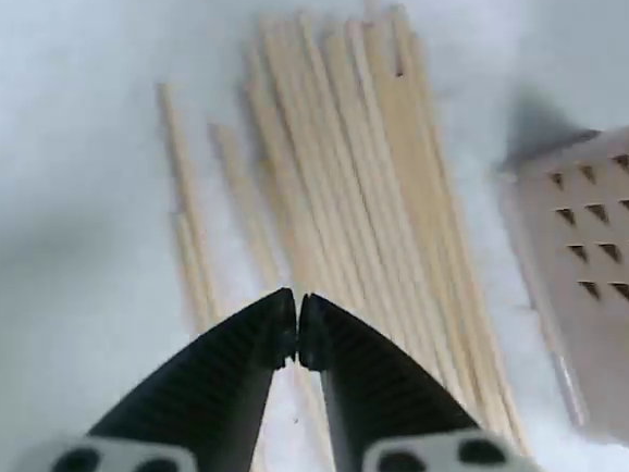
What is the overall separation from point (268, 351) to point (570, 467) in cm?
19.0

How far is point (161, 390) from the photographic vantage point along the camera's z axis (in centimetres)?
9.5

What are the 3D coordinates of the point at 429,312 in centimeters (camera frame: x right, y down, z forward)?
(5.1, 3.4, 21.5)

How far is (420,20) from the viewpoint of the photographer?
0.219 meters

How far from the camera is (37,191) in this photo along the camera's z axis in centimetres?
18.2

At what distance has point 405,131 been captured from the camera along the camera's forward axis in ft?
0.710

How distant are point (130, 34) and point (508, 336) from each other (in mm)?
204

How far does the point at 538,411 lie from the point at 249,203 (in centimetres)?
16.2

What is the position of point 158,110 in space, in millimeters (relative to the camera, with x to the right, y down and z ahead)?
(-60, -48, 189)

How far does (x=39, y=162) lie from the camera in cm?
18.2

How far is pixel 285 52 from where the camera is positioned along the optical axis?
7.96 inches

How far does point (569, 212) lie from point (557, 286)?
37 millimetres

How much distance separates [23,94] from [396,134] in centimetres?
14.7

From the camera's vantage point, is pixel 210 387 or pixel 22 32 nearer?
pixel 210 387

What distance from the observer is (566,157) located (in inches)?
8.12

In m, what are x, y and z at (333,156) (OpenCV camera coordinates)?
(0.008, -0.034, 0.210)

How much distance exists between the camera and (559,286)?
22.1cm

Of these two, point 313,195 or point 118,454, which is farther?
point 313,195

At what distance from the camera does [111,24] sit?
7.35 inches

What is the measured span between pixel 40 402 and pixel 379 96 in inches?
7.02

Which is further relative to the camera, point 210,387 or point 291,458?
point 291,458
